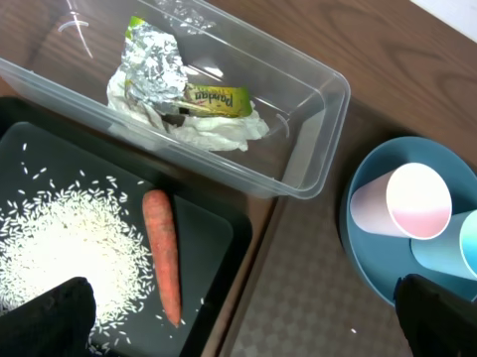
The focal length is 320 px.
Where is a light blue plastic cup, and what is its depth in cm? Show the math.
Position in the image: (473, 253)
Edge pixels: (459, 276), (475, 210)
Span in pixels = √((475 - 459)² + (276 - 210)²) = 68 px
Actual span ≈ 7.0 cm
Distance = focal length · actual span / span in pixels = 320 · 7.0 / 68 = 32.9 cm
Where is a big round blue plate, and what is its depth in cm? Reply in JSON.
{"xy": [385, 262], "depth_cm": 38.7}
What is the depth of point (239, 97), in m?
0.34
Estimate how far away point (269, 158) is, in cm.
37.5
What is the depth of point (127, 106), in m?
0.31
